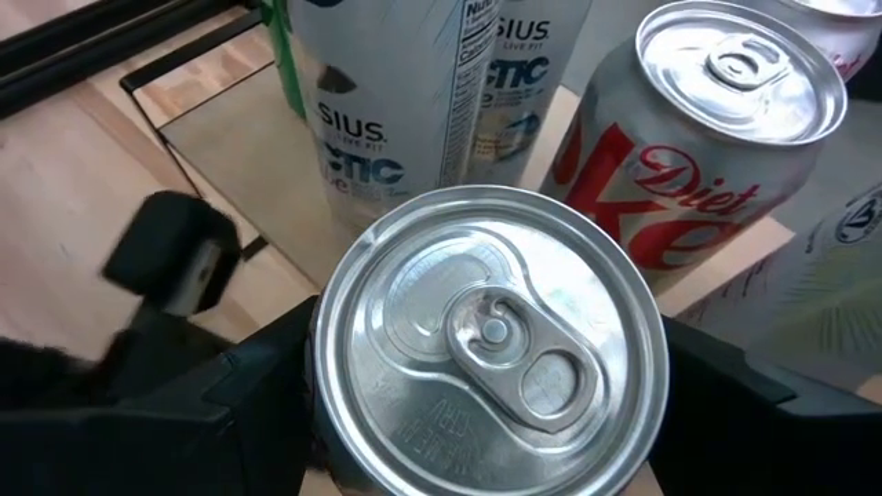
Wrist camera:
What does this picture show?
A close view from above of a drink can between dark gripper jaws, with several other drink cans standing behind it on a light surface.
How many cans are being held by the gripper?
Just one
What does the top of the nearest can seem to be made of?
It seems to be made of shiny silver metal, probably aluminium.
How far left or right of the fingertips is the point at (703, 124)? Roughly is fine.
52 millimeters right
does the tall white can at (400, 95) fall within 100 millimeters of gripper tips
yes
